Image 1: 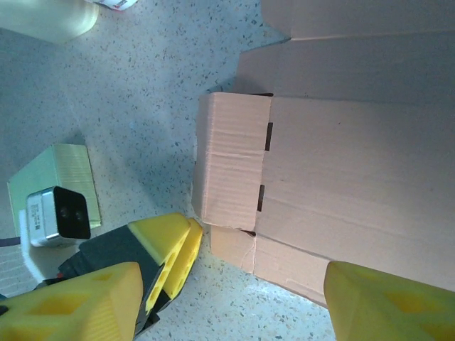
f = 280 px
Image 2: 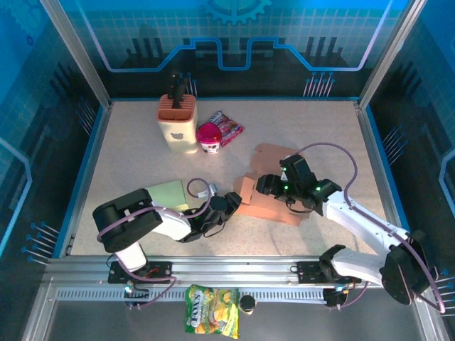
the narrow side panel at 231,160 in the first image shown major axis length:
0.10 m
